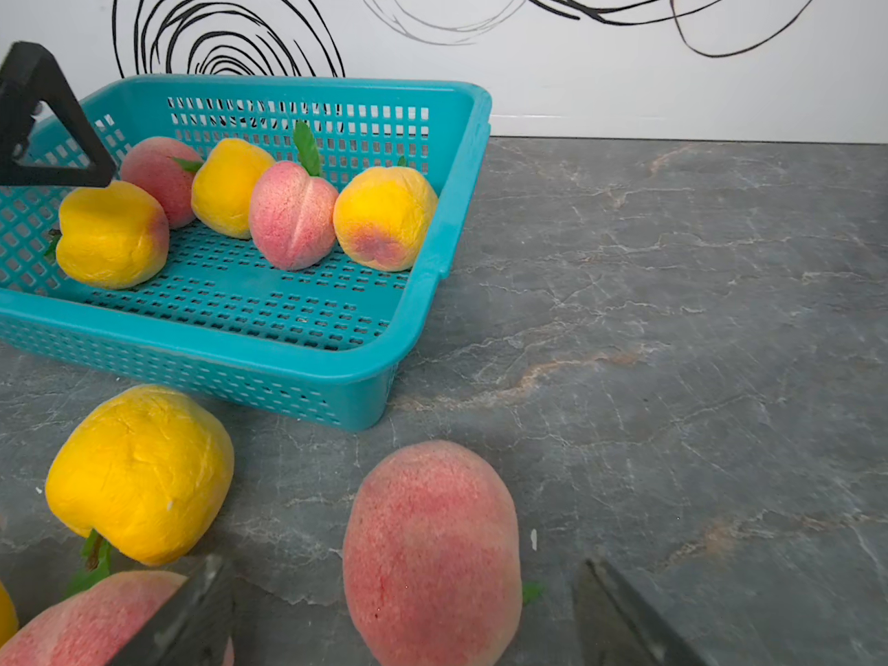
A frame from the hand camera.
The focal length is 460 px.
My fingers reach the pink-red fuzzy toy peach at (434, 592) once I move 5 mm to the right, 76 mm down and 34 mm forward.
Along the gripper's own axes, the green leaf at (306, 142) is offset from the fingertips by 81 mm to the left, 13 mm up and 283 mm forward.
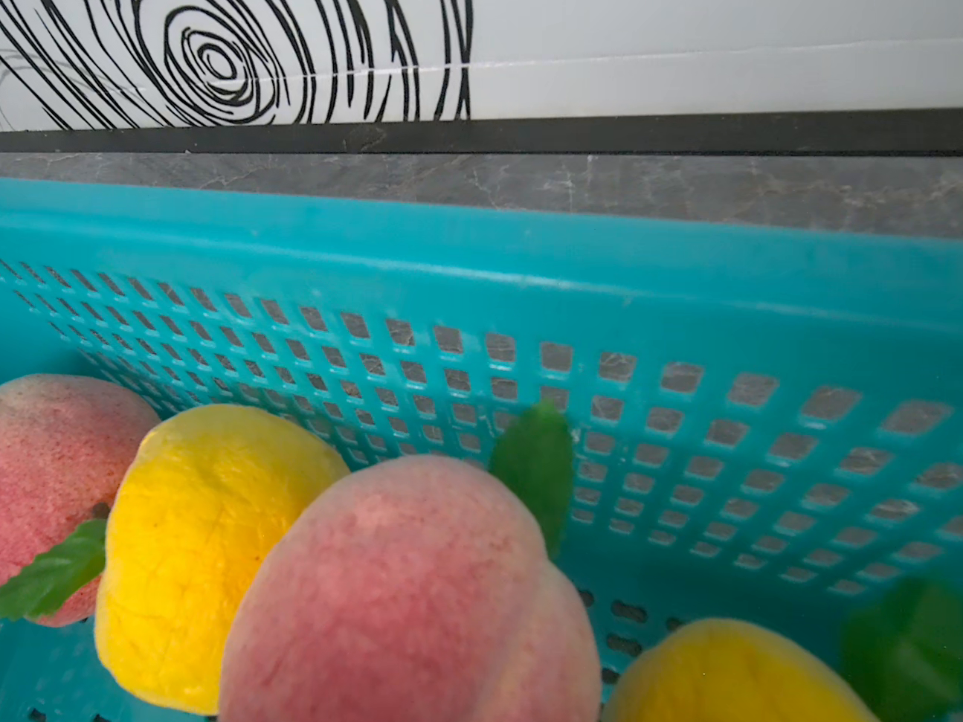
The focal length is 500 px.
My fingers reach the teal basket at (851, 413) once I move 65 mm to the right, 52 mm up and 8 mm forward.
